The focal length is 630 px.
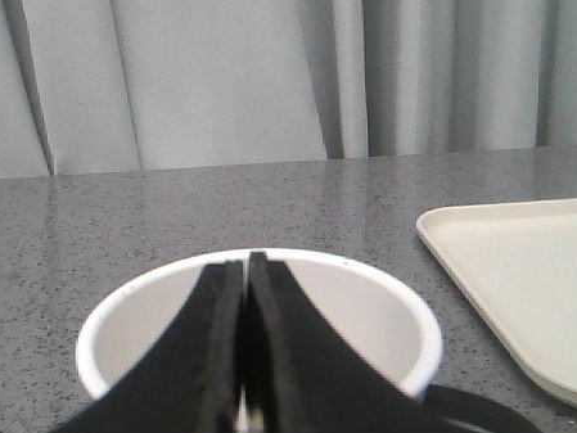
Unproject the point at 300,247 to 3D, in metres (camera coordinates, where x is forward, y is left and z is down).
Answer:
(0.440, -0.008, 0.021)

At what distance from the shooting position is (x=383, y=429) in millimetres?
68

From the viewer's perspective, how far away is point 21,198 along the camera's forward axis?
0.558m

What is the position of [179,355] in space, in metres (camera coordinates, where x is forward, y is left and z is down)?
(0.084, 0.014, 0.018)

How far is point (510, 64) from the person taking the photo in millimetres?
641

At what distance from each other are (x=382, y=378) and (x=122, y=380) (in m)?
0.031

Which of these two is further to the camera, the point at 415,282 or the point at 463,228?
the point at 463,228

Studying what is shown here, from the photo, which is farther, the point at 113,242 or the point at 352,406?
the point at 113,242

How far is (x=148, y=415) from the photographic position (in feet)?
0.227

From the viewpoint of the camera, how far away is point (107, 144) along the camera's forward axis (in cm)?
61.7

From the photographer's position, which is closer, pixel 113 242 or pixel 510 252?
pixel 510 252

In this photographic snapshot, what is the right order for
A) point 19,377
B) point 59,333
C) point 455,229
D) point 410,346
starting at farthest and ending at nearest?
point 455,229 → point 59,333 → point 19,377 → point 410,346

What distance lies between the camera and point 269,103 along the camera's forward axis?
0.622 meters

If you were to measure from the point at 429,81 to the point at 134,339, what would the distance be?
525mm

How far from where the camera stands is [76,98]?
592 millimetres

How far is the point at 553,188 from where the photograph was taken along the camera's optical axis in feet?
1.767

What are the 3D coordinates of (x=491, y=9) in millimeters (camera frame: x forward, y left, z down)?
(634, -203, -208)

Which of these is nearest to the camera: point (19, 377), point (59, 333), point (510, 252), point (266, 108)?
point (19, 377)

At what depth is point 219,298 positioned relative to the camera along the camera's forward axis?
10.3cm

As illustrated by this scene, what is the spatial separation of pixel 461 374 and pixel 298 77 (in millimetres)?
391

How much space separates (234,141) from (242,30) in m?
0.113

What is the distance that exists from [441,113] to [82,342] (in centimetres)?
57.1

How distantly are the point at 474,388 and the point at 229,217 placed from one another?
25.3 centimetres
